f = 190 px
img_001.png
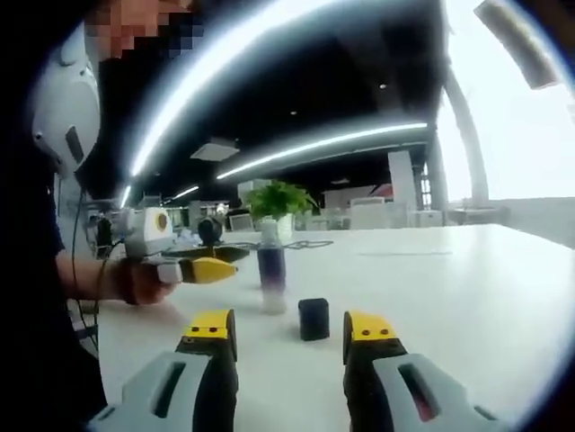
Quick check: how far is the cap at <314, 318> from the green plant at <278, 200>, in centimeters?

81.1 centimetres.

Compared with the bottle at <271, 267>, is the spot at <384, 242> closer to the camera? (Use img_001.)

No.

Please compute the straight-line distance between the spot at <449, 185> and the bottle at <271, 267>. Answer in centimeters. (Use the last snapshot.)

403.4 centimetres.

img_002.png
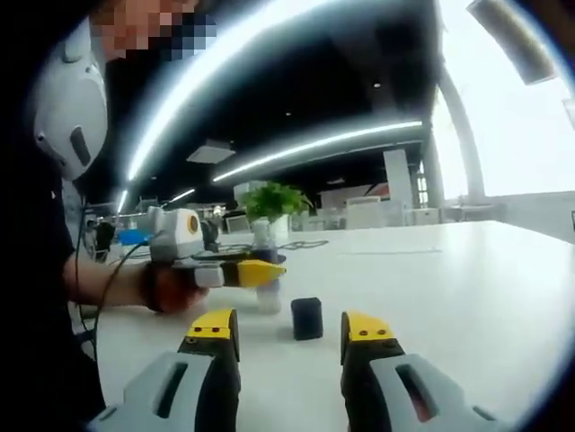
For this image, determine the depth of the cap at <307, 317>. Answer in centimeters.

16.4 centimetres.

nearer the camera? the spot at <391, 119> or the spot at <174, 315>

The spot at <174, 315>.

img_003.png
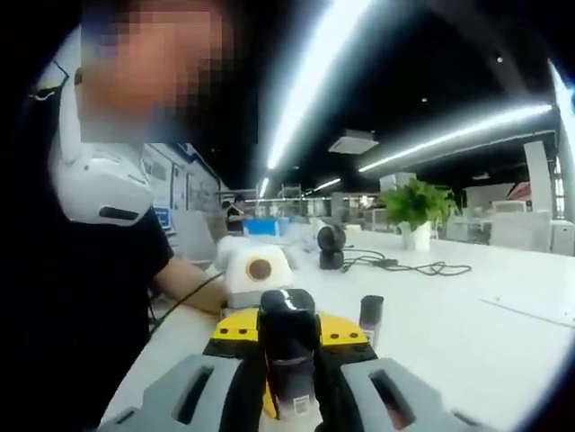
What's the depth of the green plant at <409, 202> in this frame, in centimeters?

67.3 centimetres.

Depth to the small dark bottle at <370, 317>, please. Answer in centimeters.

17.1 centimetres.

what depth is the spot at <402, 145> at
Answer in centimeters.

368.1 centimetres.

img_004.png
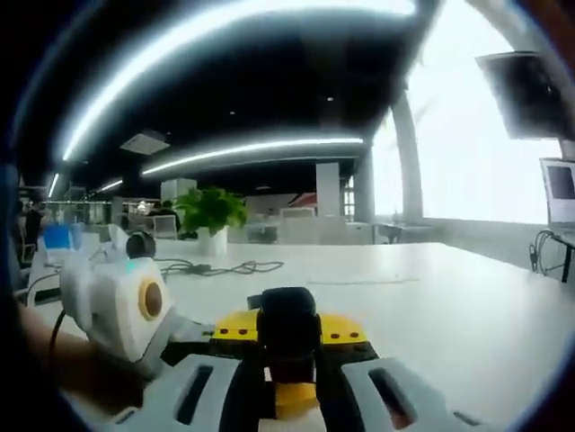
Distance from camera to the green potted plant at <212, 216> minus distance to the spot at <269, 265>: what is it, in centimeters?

11.2 centimetres.

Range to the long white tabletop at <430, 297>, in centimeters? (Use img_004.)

28.5 centimetres.

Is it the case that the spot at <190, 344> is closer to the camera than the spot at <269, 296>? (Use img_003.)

No.

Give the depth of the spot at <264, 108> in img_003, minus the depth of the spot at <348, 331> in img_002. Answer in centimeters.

261.1 centimetres.

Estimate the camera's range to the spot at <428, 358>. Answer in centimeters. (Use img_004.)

13.8 centimetres.

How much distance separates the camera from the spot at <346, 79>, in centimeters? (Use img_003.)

200.8 centimetres.

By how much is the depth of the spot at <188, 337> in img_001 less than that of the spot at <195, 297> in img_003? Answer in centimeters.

24.6 centimetres.

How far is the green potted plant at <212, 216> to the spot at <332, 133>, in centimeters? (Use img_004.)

347.2 centimetres.

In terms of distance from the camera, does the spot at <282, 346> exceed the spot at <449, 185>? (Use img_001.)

No.

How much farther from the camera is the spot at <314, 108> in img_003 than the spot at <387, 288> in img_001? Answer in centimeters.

256.1 centimetres.

